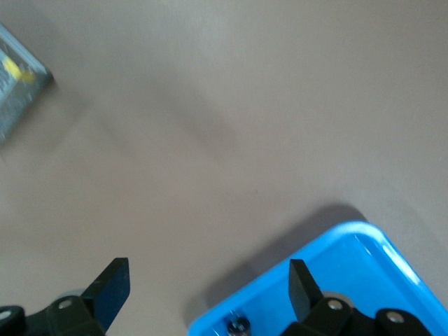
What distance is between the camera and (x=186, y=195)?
325 millimetres

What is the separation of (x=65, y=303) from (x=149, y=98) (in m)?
0.248

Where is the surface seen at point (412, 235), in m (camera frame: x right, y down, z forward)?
(0.207, 0.071, 0.299)

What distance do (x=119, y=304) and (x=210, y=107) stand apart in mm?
219

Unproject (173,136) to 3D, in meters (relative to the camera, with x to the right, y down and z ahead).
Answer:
(-0.061, -0.040, 0.314)

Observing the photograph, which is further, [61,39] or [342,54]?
[61,39]

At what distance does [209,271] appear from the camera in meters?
0.339

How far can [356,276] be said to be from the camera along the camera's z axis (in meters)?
0.313

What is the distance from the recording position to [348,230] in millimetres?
273

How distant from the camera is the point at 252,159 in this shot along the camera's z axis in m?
0.307

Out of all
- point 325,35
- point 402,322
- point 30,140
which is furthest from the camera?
point 30,140

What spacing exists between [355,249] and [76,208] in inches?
13.60

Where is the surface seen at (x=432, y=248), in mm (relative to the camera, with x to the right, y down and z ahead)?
(229, 86, 299)

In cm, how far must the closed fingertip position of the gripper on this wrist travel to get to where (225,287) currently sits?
19.5

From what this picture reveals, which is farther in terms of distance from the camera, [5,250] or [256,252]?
[5,250]

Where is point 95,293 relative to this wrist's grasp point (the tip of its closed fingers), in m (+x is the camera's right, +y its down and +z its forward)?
(-0.046, -0.010, -0.049)

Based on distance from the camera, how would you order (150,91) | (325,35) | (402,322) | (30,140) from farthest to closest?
(30,140) → (150,91) → (325,35) → (402,322)

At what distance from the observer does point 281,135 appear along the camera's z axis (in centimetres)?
29.8

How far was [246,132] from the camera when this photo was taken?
303 mm

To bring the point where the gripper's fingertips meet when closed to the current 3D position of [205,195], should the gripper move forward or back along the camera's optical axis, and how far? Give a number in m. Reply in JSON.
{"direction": "forward", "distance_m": 0.157}

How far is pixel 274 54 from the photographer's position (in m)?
0.285

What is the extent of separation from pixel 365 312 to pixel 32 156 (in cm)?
45.3

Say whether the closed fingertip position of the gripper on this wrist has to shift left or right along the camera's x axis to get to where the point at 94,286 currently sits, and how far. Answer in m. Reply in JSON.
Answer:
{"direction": "left", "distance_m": 0.048}

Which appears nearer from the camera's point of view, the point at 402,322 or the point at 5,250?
the point at 402,322

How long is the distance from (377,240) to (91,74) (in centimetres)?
36.2

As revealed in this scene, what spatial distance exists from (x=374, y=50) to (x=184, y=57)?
19.7cm

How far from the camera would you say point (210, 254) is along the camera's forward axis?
0.334 meters
